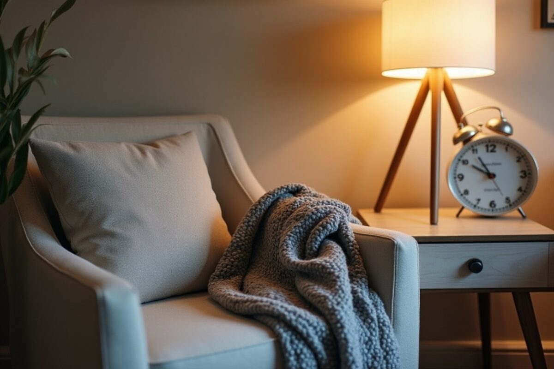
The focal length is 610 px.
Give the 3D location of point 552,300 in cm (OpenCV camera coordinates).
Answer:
(92, 39, 205)

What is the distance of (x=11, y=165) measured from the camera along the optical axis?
155 cm

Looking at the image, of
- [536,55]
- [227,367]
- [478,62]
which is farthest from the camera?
[536,55]

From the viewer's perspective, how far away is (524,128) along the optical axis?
6.58 feet

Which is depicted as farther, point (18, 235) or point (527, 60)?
point (527, 60)

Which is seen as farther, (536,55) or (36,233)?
(536,55)

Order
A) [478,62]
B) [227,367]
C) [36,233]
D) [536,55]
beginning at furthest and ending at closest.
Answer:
[536,55], [478,62], [36,233], [227,367]

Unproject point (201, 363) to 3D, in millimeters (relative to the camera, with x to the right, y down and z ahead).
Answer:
(-136, 321, 1100)

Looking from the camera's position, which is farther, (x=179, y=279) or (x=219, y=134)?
(x=219, y=134)

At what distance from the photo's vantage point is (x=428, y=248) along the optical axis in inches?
62.4

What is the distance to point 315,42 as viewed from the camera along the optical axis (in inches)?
78.7

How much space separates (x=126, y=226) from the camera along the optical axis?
1.43 meters

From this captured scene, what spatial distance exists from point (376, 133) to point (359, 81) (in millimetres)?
179

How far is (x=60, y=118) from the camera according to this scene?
5.65 ft

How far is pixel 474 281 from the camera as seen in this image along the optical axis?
1.59 meters

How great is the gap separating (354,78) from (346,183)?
350 millimetres

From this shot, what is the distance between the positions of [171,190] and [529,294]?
972mm

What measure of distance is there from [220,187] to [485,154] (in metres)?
0.78

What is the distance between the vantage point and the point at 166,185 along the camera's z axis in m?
1.53

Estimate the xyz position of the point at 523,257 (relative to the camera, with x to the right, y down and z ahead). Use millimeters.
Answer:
(636, 188, 1583)

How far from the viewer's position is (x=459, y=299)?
2.06m

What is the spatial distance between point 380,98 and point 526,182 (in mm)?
535

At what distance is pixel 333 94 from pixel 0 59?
1.07 metres
